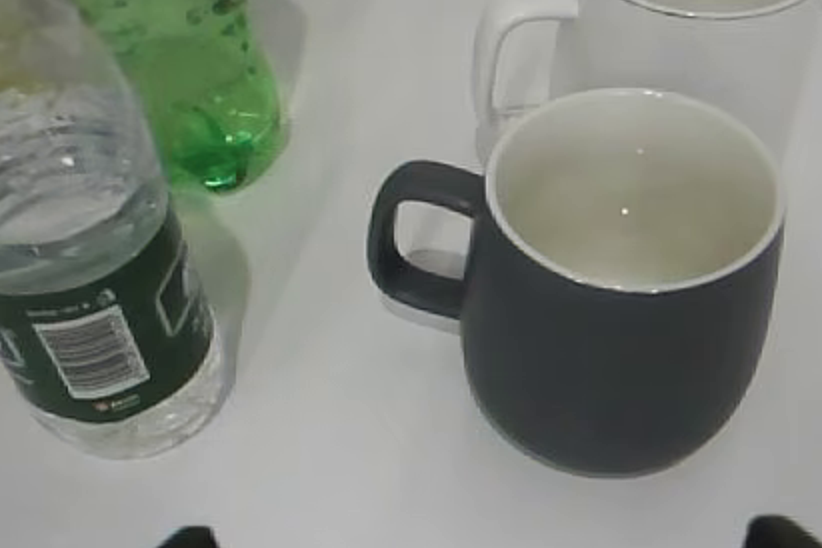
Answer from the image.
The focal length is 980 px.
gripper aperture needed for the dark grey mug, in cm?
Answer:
In reality, the dark grey mug is 10 centimeters wide.
